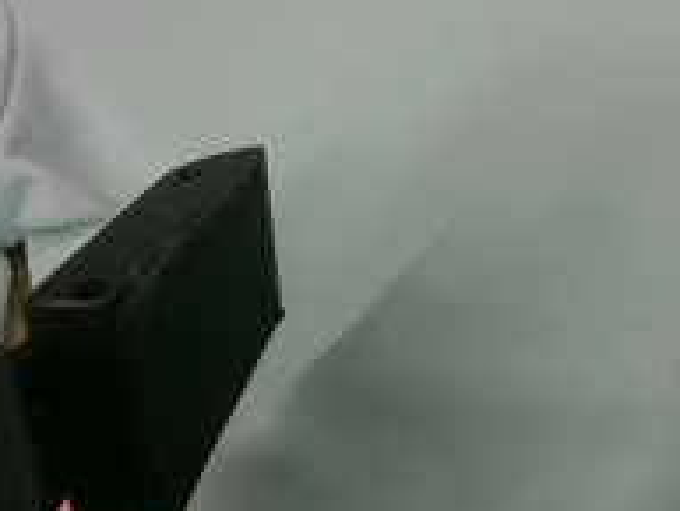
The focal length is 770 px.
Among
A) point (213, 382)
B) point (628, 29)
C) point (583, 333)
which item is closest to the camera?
point (213, 382)

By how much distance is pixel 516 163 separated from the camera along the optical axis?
124 millimetres

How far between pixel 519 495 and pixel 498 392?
0.01 metres

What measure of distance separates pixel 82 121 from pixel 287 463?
73 millimetres

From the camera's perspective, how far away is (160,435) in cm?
7.6

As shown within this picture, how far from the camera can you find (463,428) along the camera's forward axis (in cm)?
10.9

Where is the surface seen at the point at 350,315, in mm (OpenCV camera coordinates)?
(2, 9, 120)

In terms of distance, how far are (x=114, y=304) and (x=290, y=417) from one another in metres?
0.05

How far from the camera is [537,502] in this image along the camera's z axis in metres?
0.10

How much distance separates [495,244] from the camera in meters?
0.12

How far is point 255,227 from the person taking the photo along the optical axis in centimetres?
9.6

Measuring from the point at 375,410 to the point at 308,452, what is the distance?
1.1 cm

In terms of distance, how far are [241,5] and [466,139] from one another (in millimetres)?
54

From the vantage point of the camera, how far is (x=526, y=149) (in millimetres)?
125

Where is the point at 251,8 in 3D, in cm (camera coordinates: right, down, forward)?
(-1.6, -4.7, 15.0)

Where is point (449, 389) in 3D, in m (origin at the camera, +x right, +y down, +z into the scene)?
(0.016, 0.019, 0.112)

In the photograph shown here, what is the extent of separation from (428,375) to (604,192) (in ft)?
0.13

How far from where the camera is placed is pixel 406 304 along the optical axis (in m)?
0.12

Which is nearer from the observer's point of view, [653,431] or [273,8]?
[653,431]

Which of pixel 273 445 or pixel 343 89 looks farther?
pixel 343 89

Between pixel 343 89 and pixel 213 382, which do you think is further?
pixel 343 89

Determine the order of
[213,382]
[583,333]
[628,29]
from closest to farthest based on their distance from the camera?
1. [213,382]
2. [583,333]
3. [628,29]

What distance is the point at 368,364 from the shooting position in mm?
116
